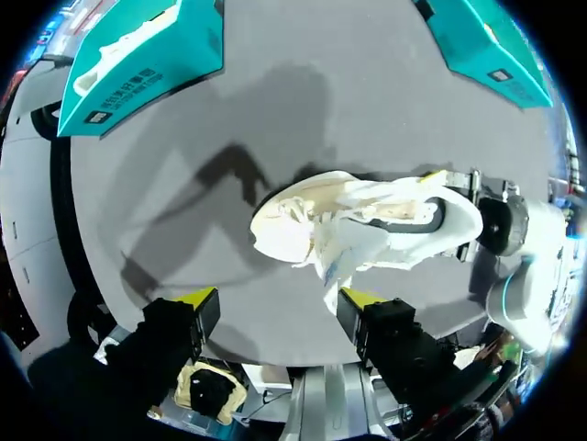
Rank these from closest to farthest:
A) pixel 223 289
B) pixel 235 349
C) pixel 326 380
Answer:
pixel 223 289, pixel 235 349, pixel 326 380

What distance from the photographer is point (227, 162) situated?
0.874ft

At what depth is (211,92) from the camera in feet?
0.78

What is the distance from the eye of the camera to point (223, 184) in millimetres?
276

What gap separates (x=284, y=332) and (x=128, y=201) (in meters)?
0.42

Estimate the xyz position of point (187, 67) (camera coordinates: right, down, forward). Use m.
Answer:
(-0.147, -0.225, 0.192)

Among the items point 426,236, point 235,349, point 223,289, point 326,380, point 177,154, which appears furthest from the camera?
point 326,380

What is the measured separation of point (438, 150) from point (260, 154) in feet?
0.92

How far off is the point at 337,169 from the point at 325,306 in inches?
8.97

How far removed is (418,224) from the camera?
0.731 ft

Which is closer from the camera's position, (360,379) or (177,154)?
(177,154)

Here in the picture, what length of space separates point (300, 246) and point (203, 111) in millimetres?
250

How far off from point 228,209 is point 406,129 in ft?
0.96

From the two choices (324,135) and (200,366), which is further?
(200,366)

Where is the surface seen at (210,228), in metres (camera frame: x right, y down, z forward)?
(-0.123, 0.013, 0.297)

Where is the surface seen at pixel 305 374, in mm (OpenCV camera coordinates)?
(80, 650, 626)

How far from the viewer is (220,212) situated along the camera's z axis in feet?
0.94

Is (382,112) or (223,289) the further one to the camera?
(223,289)

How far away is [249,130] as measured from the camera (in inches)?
9.87

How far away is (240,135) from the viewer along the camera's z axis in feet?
0.83

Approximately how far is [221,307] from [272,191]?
0.25 metres

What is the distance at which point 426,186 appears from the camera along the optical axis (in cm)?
19.3

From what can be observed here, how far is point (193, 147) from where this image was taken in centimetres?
26.5
